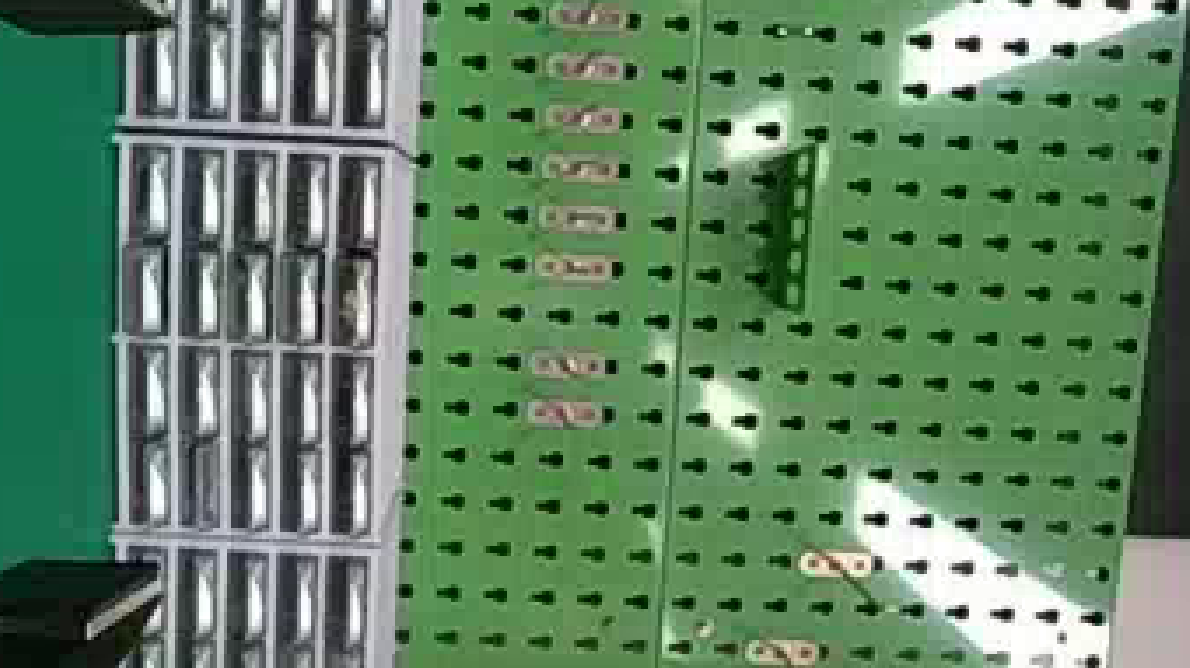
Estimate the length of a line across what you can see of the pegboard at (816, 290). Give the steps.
Actual span ≈ 76.4 cm
Edges: (418, 290), (1153, 290)
Span in the image = 1153 - 418 = 735 px
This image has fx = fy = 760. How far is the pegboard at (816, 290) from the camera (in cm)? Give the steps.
Distance = focal length * actual span / span in the image = 760 * 76.4 / 735 = 79.0 cm
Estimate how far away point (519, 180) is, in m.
0.76
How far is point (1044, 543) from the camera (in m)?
0.80
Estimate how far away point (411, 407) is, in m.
0.78
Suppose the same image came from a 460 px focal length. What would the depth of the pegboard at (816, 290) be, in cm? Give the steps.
Distance = focal length * actual span / span in the image = 460 * 76.4 / 735 = 47.8 cm
